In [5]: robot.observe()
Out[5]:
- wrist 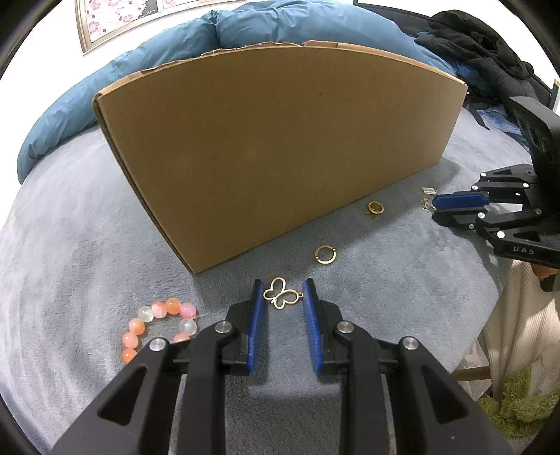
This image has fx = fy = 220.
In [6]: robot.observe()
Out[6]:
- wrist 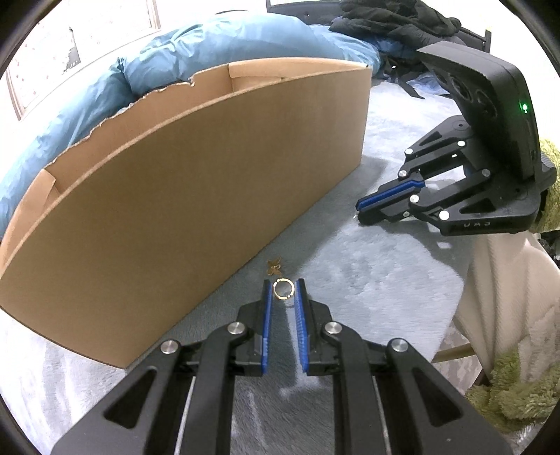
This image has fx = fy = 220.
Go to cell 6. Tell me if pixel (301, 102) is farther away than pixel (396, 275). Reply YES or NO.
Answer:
NO
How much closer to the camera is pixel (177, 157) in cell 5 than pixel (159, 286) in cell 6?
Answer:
3.0 cm
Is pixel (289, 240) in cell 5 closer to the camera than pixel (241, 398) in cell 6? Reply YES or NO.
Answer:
NO
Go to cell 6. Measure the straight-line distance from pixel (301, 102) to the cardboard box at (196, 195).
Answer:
Roughly 7.5 cm
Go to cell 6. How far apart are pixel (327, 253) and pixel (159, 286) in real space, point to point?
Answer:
Roughly 11.1 cm
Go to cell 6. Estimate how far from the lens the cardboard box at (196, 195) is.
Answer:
Roughly 8.9 cm
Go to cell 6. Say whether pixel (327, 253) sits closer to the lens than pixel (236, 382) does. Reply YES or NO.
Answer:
NO
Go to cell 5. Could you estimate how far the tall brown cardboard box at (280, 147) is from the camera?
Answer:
Roughly 8.8 cm
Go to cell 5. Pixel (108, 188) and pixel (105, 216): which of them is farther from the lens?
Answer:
Pixel (108, 188)
